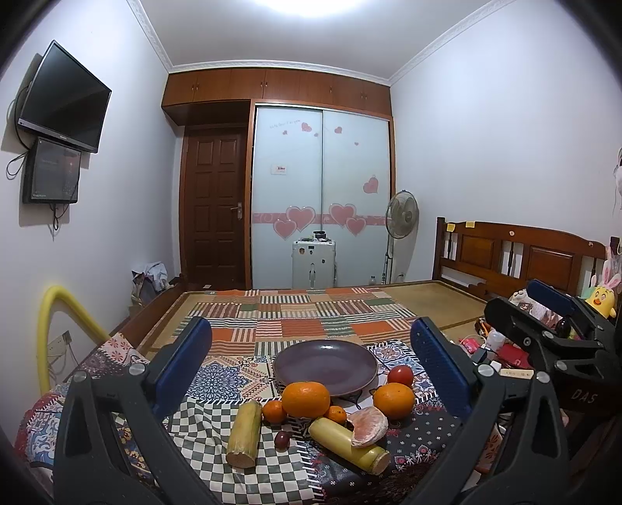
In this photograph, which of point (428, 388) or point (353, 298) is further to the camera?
point (353, 298)

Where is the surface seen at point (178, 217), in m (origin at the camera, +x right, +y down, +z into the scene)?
(-1.678, -0.416, 2.636)

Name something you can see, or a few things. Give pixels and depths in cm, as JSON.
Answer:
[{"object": "peeled pomelo chunk", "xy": [368, 421], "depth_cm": 23.9}, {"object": "plate", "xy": [324, 362], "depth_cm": 44.4}, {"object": "bedspread", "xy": [233, 373], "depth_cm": 40.6}]

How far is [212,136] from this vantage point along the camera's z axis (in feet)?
8.517

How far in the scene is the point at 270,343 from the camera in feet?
2.852

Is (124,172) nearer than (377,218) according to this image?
Yes

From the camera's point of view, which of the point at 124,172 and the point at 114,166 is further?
the point at 124,172

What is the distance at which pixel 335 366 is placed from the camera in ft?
1.410

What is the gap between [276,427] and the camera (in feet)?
0.893

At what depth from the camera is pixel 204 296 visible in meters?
1.355

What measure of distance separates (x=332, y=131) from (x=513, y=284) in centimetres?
215.8

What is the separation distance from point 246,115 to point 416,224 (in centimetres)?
224.0

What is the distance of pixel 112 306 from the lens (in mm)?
1247

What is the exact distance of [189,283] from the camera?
2.731 m

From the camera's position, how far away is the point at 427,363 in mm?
96

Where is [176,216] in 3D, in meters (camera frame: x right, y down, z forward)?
(-1.706, -0.421, 2.631)

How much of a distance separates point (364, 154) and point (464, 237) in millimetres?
1410

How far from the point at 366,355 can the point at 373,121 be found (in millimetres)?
2594
